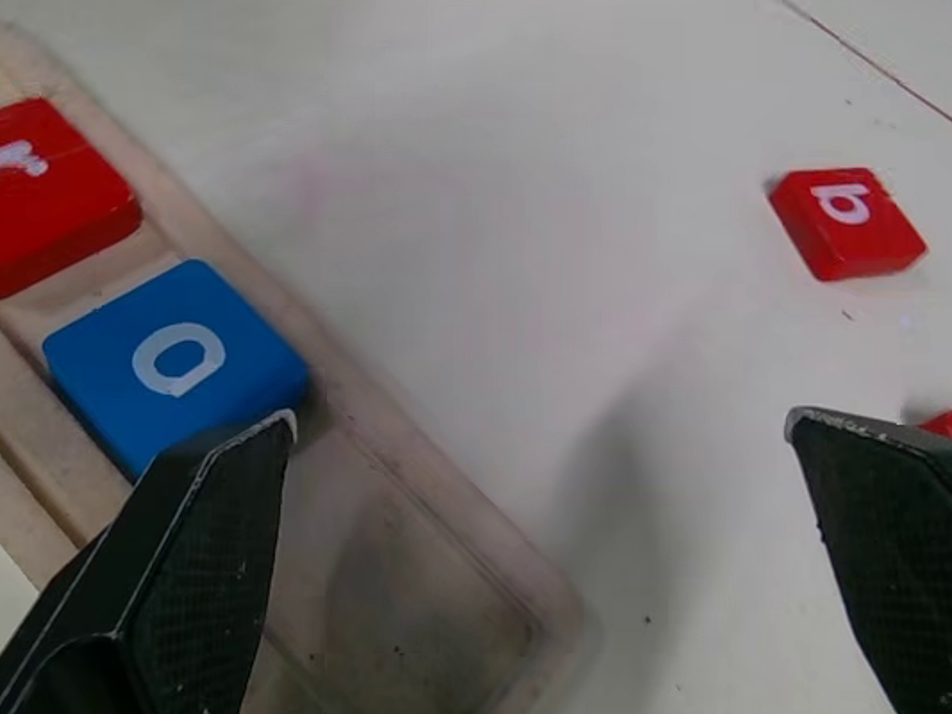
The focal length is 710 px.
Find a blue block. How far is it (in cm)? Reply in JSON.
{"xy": [172, 361], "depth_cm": 11.7}
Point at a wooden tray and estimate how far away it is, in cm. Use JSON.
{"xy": [422, 632], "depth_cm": 11.5}
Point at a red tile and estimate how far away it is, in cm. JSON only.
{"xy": [8, 190], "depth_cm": 12.6}
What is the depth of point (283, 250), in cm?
14.7
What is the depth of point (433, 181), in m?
0.168
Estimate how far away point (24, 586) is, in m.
0.104
